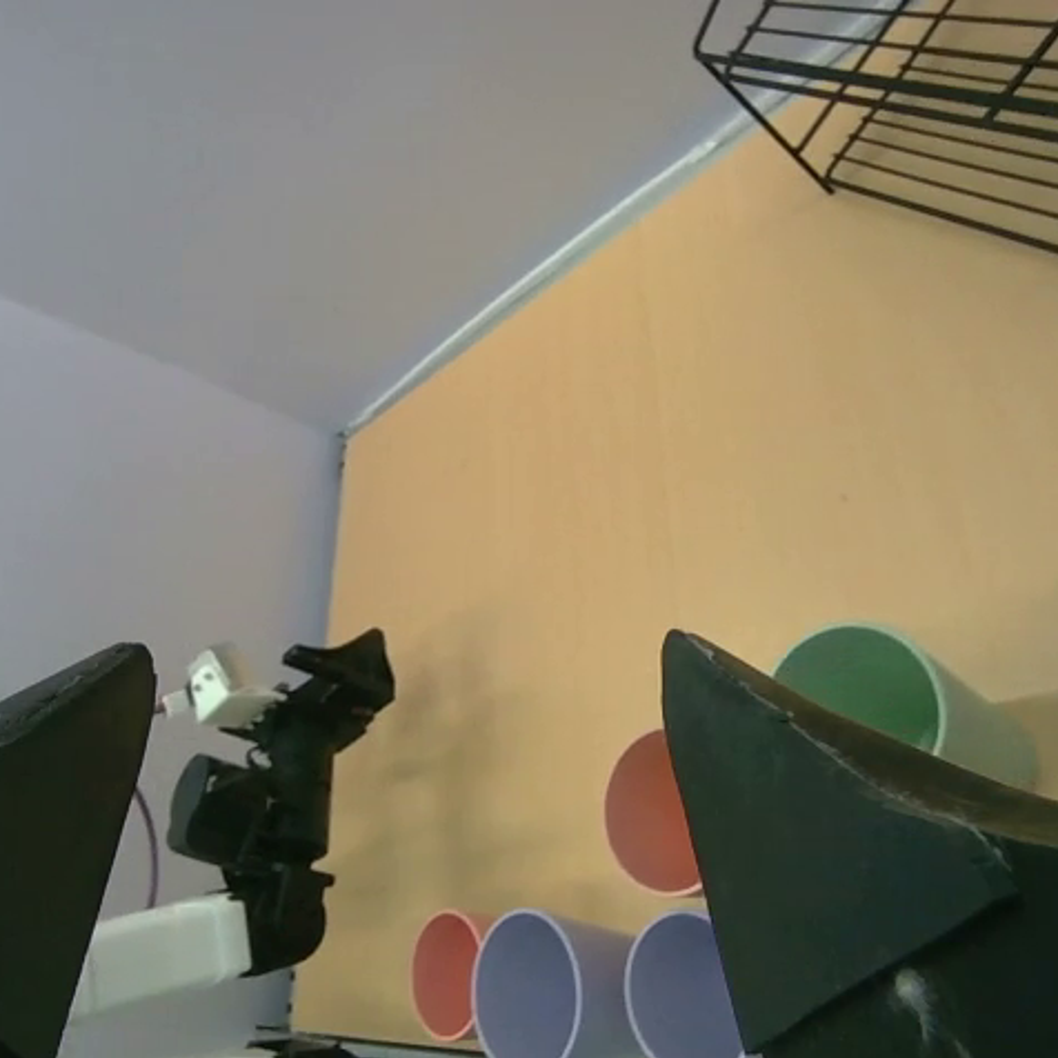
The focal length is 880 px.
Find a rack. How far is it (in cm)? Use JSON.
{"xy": [987, 116], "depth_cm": 53.2}
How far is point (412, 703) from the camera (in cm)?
86.8
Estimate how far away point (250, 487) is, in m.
1.088
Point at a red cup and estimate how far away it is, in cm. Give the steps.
Pixel: (645, 823)
Edge pixels: (626, 747), (663, 891)
Apparent size = √((663 - 626)² + (891 - 747)²) = 149 px
Real size ≈ 7.6 cm
Depth = focal length × real size / apparent size = 880 × 7.6 / 149 = 44.9 cm
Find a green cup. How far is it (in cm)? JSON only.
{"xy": [863, 672], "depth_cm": 41.7}
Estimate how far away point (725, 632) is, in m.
0.601
